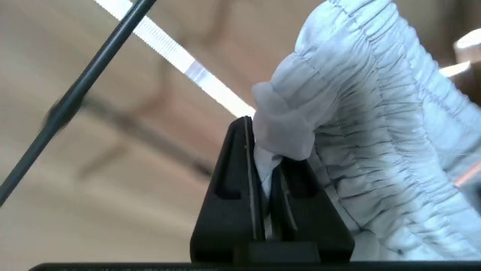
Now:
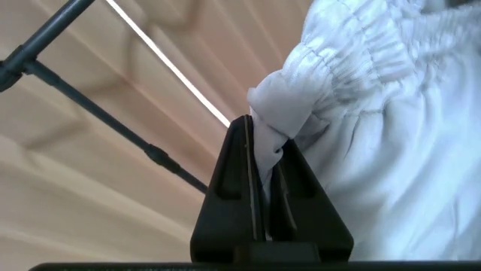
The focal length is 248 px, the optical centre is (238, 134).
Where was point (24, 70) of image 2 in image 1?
[77, 108]
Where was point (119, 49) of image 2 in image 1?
[152, 70]
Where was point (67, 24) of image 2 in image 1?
[109, 58]
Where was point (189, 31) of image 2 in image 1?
[216, 41]
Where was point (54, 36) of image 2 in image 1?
[99, 72]
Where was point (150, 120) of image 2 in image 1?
[188, 133]
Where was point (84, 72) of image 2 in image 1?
[123, 97]
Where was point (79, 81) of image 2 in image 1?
[120, 106]
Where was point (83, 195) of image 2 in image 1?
[134, 212]
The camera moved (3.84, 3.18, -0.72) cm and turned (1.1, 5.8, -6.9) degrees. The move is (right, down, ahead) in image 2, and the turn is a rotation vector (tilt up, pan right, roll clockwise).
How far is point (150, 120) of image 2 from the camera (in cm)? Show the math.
Same point in image 1: (188, 133)
Lens distortion: small
Corrected for the turn = (188, 133) rotated by (-1.1, -5.8, 6.9) degrees = (162, 130)
Disparity in x = 162 − 150 = 12 px
Pixels from centre = 162 − 238 = -76 px
Depth = (focal length × move right − pixels from centre × move ahead) ÷ disparity = (248 × 3.84 − (-76) × (-0.72)) ÷ 12 = (952.32 − 54.72) ÷ 12 = 897.6 ÷ 12 = 74.8 cm
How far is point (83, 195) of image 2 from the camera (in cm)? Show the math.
Same point in image 1: (134, 212)
Lens distortion: small
Corrected for the turn = (134, 212) rotated by (-1.1, -5.8, 6.9) degrees = (93, 206)
Disparity in y = 206 − 195 = 11 px
Pixels from centre = 206 − 134 = 72 px
Depth = (focal length × move down − pixels from centre × move ahead) ÷ disparity = (248 × 3.18 − 72 × (-0.72)) ÷ 11 = (788.64 − (-51.84)) ÷ 11 = 840.48 ÷ 11 = 76.4 cm
